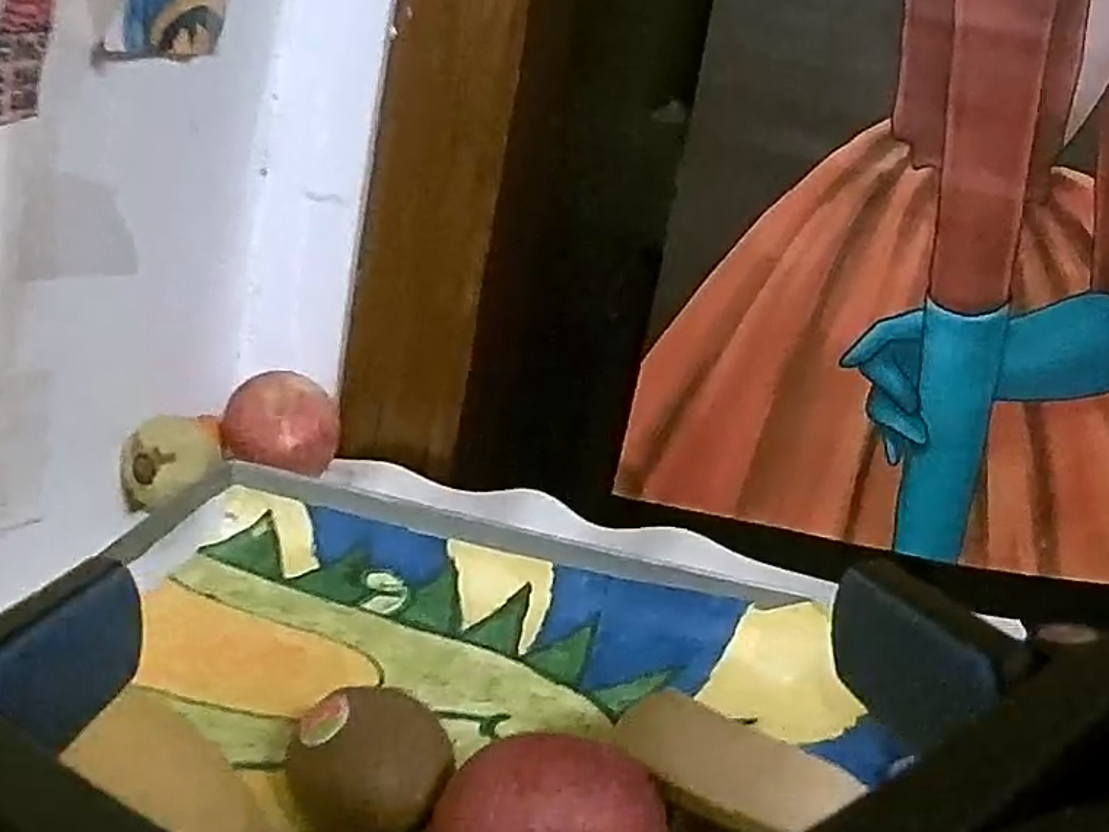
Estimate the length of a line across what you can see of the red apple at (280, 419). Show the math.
Actual span ≈ 6.5 cm
Edges: (226, 406), (338, 433)
Apparent span = sqrt((338 - 226)^2 + (433 - 406)^2) = 115 px
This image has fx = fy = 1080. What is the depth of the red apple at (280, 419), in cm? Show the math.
Depth = focal length * actual span / apparent span = 1080 * 6.5 / 115 = 61.0 cm
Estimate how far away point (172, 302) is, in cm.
56.3
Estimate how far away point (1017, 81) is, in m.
0.755
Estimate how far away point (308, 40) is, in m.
0.623
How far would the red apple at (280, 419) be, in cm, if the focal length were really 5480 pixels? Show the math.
Depth = focal length * actual span / apparent span = 5480 * 6.5 / 115 = 309.7 cm
